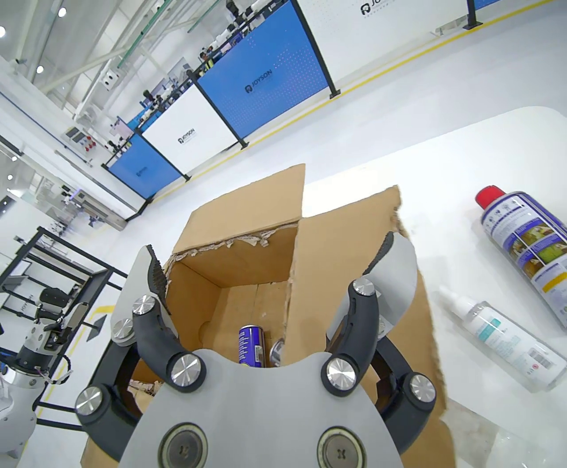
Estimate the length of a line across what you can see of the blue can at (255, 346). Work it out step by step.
Physical span ≈ 4.8 cm
Endpoints: (238, 346), (266, 346)
Span in the image = 266 - 238 = 28 px
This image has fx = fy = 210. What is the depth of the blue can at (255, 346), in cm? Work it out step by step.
Distance = focal length * physical span / span in the image = 210 * 4.8 / 28 = 36.0 cm
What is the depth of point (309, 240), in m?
0.263
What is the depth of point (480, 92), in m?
1.326
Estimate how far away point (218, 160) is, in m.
3.715
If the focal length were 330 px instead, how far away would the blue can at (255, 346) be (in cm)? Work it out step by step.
Distance = focal length * physical span / span in the image = 330 * 4.8 / 28 = 56.6 cm
